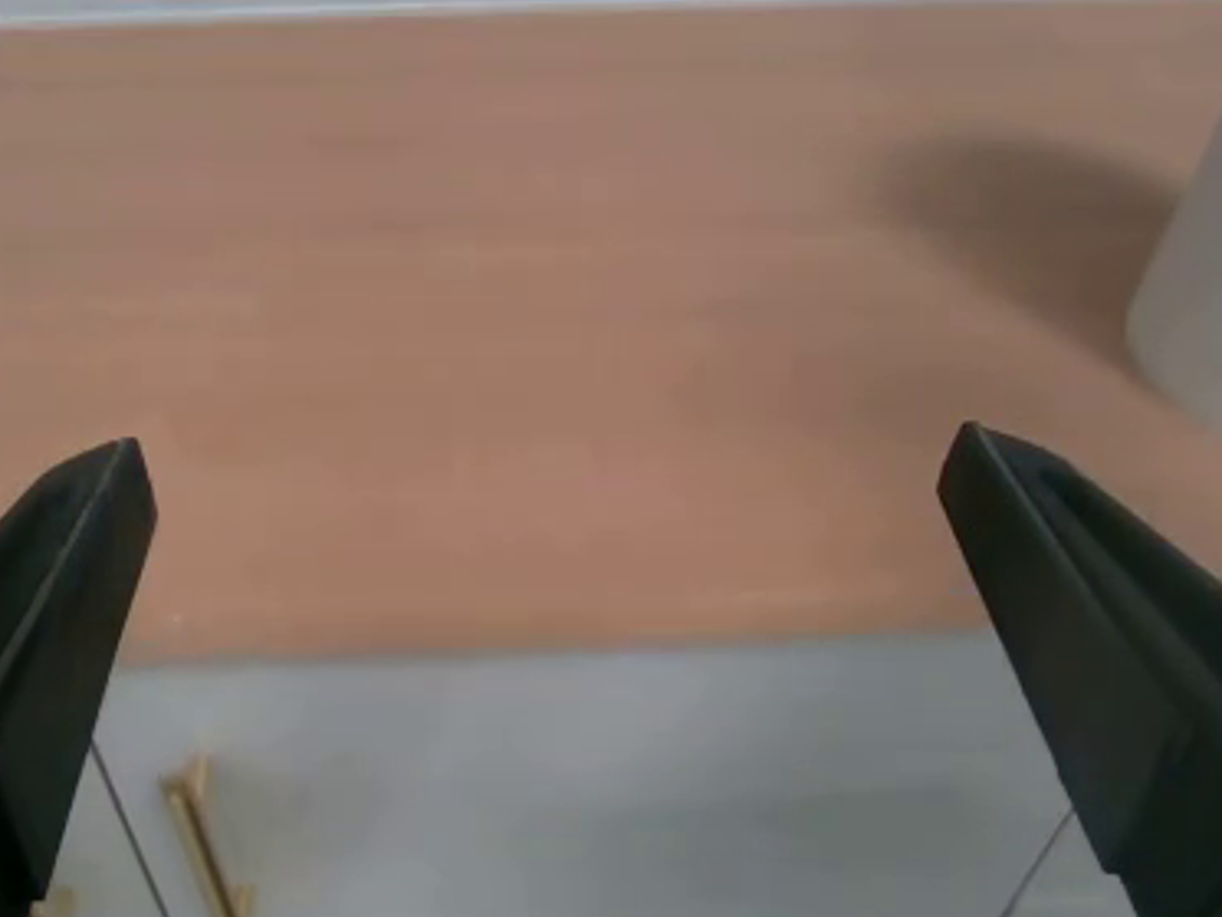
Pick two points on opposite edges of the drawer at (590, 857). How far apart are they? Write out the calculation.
Actual size ≈ 34.5 cm
Edge pixels: (155, 877), (1047, 838)
Size in pixels = √((1047 − 155)² + (877 − 838)²) = 893 px
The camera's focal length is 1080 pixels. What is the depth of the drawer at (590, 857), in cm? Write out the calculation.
Distance from the camera = focal length × actual size ÷ size in pixels = 1080 × 34.5 ÷ 893 = 41.7 cm
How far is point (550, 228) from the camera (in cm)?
47.7
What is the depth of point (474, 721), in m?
0.33
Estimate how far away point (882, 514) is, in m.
0.34
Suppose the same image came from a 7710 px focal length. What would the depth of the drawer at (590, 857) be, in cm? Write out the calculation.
Distance from the camera = focal length × actual size ÷ size in pixels = 7710 × 34.5 ÷ 893 = 297.9 cm
